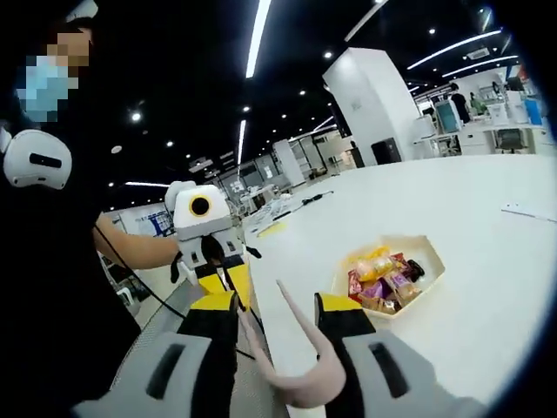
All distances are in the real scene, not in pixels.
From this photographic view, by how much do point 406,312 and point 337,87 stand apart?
11.769 ft

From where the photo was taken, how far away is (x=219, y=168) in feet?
19.73

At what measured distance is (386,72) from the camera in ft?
6.47

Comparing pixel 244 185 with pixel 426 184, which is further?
pixel 244 185

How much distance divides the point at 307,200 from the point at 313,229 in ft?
1.53

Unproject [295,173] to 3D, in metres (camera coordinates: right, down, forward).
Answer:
(0.655, -1.362, 6.283)

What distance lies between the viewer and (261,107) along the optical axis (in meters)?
3.81

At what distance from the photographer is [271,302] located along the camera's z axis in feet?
1.21

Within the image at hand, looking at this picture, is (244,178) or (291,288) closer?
(291,288)

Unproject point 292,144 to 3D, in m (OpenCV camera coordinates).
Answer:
(0.567, -2.377, 6.122)

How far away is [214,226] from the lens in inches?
9.00

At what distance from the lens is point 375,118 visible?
2.33 meters

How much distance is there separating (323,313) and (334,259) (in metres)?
0.37

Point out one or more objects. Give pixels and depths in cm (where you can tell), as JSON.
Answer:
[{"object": "tray", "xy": [427, 258], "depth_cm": 24.1}, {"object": "table", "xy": [486, 218]}]

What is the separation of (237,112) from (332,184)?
328.6 centimetres

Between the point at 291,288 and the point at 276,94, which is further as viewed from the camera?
the point at 276,94

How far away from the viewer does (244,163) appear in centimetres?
608.9

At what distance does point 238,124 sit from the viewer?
4268 mm
